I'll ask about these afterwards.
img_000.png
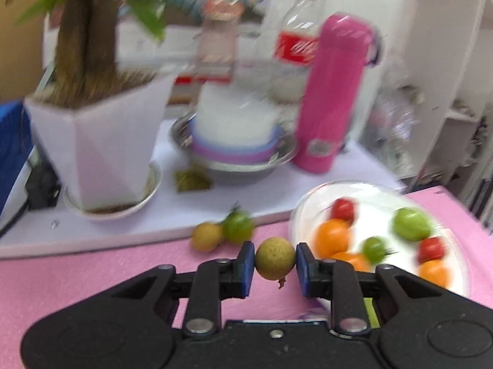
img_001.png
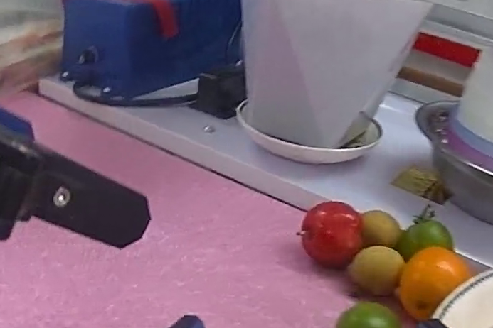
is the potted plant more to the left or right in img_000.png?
Left
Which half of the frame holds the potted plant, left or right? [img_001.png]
Right
